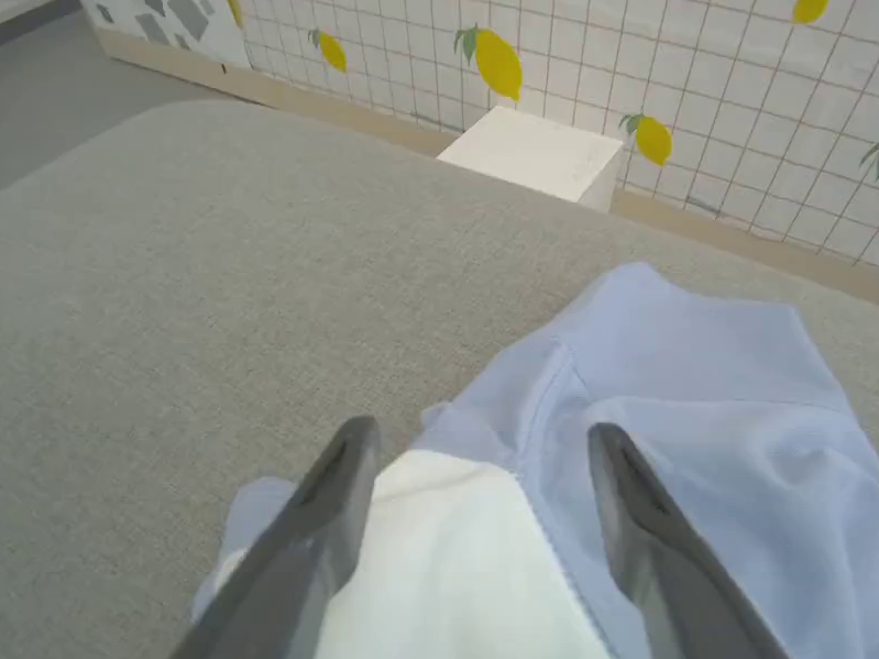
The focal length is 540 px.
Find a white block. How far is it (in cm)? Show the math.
Position in the image: (533, 152)
Endpoints: (467, 130), (617, 177)
Size in the image = √((617 − 467)² + (177 − 130)²) = 157 px
True size ≈ 24.2 cm
Depth = focal length × true size ÷ size in the image = 540 × 24.2 ÷ 157 = 83.2 cm
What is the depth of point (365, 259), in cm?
31.3
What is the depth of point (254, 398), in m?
0.25
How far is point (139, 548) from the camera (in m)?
0.21
